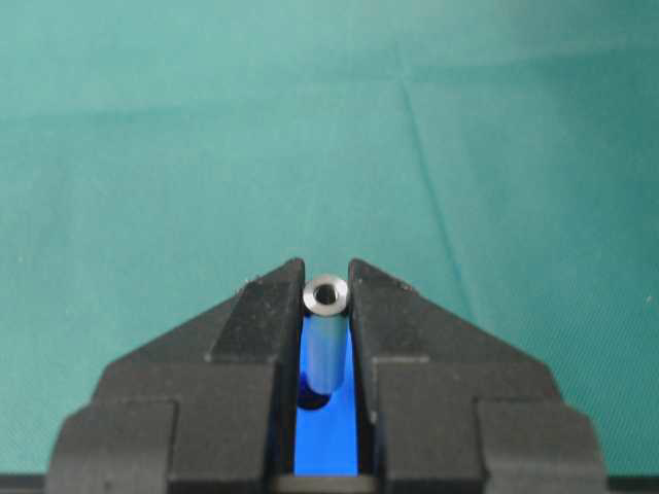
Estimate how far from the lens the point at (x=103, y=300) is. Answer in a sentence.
From where the picture was taken, the point at (x=103, y=300) is about 0.27 metres away.

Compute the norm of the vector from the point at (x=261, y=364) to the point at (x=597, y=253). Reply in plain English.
Straight-line distance, the point at (x=261, y=364) to the point at (x=597, y=253): 0.23 metres.

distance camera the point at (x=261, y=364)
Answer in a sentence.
The z-distance from the camera to the point at (x=261, y=364) is 0.10 metres.

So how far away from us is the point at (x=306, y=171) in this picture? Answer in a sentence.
The estimated depth of the point at (x=306, y=171) from the camera is 0.31 metres.

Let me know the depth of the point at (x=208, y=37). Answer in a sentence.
The picture puts the point at (x=208, y=37) at a depth of 0.35 metres.

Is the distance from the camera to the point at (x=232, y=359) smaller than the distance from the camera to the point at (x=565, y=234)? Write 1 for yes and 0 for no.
1

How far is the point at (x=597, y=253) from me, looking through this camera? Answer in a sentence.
The distance from the camera to the point at (x=597, y=253) is 0.29 metres.

